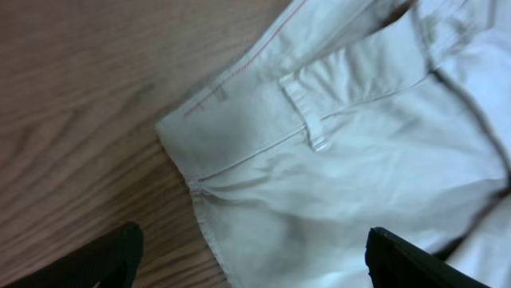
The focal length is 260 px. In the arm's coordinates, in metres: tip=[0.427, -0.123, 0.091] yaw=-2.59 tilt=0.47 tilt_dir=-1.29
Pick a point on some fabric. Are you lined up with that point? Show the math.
Fabric: pixel (327, 145)
Spot straight below the gripper: (237, 190)
Offset right in the picture: about 0.068 m
Offset up in the picture: about 0.034 m
Picture right, in the arm's axes = (cos(yaw), sin(yaw)) = (cos(-2.59), sin(-2.59)) = (-0.852, -0.524)
Picture up, in the arm's axes = (-sin(yaw), cos(yaw)) = (0.524, -0.852)
Move = offset right * picture right + offset up * picture up = 0.068 * (-0.852, -0.524) + 0.034 * (0.524, -0.852) = (-0.040, -0.065) m
Goal = tip + move = (0.427, -0.123) + (-0.040, -0.065) = (0.387, -0.188) m
Length of the move = sqrt((-0.040)^2 + (-0.065)^2) = 0.076 m
Lined up (within 0.02 m)? 0.076 >= 0.02, so no
